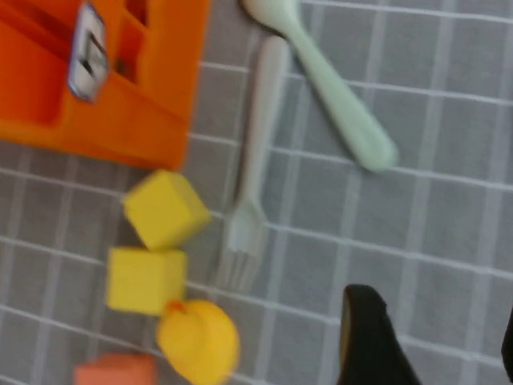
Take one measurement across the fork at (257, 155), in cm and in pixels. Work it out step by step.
True size ≈ 17.0 cm
Edges: (237, 290), (275, 36)
Apparent size = √((275 - 237)² + (290 - 36)²) = 257 px
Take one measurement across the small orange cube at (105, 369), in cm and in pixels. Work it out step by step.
True size ≈ 5.1 cm
Edges: (75, 369), (155, 369)
Apparent size = 155 - 75 = 80 px
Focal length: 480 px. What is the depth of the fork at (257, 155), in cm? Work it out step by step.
Distance from the camera = focal length × true size / apparent size = 480 × 17.0 / 257 = 31.8 cm
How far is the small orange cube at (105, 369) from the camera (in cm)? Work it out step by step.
Distance from the camera = focal length × true size / apparent size = 480 × 5.1 / 80 = 30.6 cm
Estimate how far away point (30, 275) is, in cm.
37.1
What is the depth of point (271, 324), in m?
0.319
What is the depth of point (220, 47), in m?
0.329
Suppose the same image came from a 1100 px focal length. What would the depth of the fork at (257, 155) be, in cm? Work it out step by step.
Distance from the camera = focal length × true size / apparent size = 1100 × 17.0 / 257 = 72.8 cm
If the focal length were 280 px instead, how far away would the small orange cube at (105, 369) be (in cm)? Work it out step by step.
Distance from the camera = focal length × true size / apparent size = 280 × 5.1 / 80 = 17.9 cm
